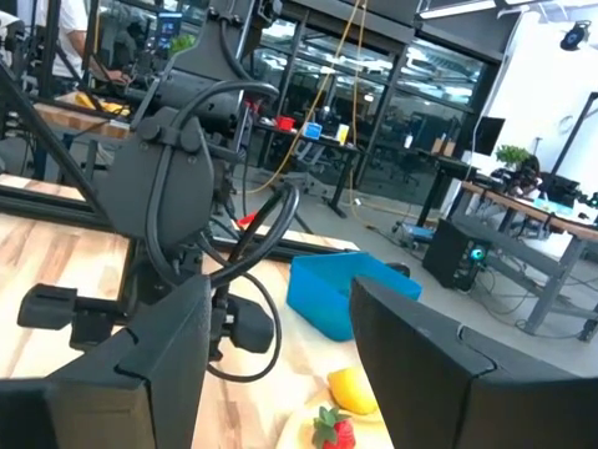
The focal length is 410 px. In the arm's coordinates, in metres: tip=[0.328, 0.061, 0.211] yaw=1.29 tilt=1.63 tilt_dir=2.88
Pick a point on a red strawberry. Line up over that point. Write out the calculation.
Red strawberry: at (335, 428)
Where the gripper would land: below the picture
Offset right in the picture: about 0.112 m
Offset up in the picture: about 0.177 m
Picture right, in the arm's axes = (cos(yaw), sin(yaw)) = (cos(1.29), sin(1.29)) = (0.277, 0.961)
Picture up, in the arm's axes = (-sin(yaw), cos(yaw)) = (-0.961, 0.277)
Move = offset right * picture right + offset up * picture up = 0.112 * (0.277, 0.961) + 0.177 * (-0.961, 0.277) = (-0.139, 0.157) m
Target = tip + move = (0.328, 0.061) + (-0.139, 0.157) = (0.189, 0.218) m
Distance to move = sqrt((-0.139)^2 + 0.157^2) = 0.210 m
Lined up before moving (within 0.02 m)? 0.210 >= 0.02, so no
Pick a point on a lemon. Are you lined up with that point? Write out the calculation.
Lemon: at (351, 392)
Where the gripper would land: below the picture
Offset right in the picture: about 0.144 m
Offset up in the picture: about 0.238 m
Picture right, in the arm's axes = (cos(yaw), sin(yaw)) = (cos(1.29), sin(1.29)) = (0.277, 0.961)
Picture up, in the arm's axes = (-sin(yaw), cos(yaw)) = (-0.961, 0.277)
Move = offset right * picture right + offset up * picture up = 0.144 * (0.277, 0.961) + 0.238 * (-0.961, 0.277) = (-0.189, 0.204) m
Target = tip + move = (0.328, 0.061) + (-0.189, 0.204) = (0.139, 0.265) m
Distance to move = sqrt((-0.189)^2 + 0.204^2) = 0.278 m
Lined up (within 0.02 m)? 0.278 >= 0.02, so no
